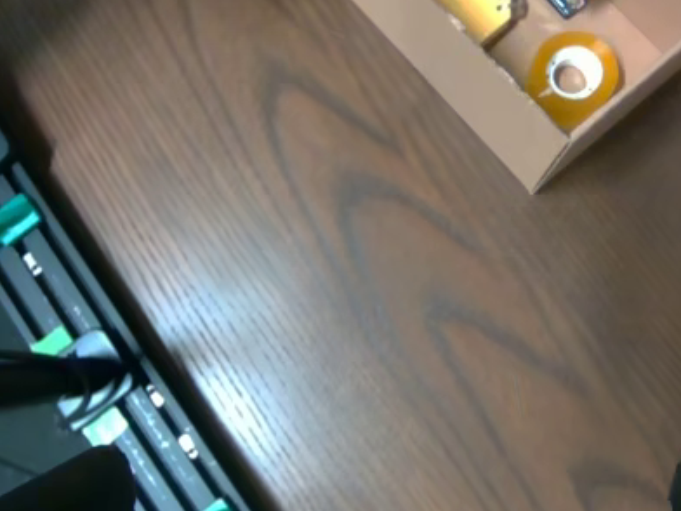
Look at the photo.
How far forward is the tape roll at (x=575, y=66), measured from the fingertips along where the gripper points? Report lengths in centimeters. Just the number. 32.0
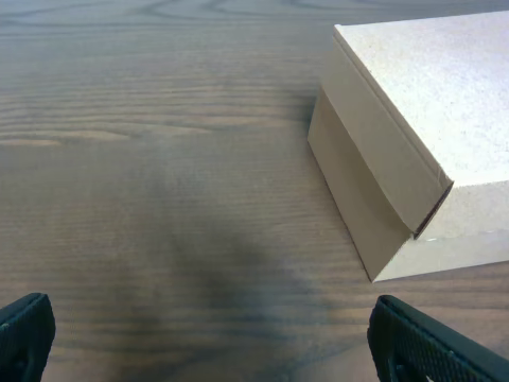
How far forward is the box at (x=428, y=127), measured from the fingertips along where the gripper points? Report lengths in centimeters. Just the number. 8.2
